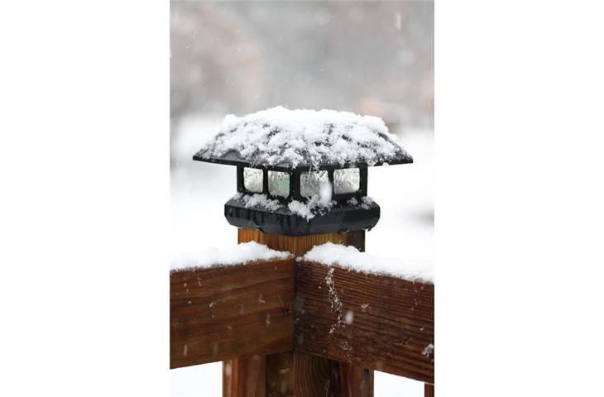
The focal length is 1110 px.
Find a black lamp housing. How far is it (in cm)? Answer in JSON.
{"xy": [282, 215], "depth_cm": 107.2}
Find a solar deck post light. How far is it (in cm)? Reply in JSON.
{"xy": [304, 170], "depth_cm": 104.6}
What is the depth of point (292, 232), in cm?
107.2
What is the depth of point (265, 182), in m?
1.09
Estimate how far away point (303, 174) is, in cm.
106.7
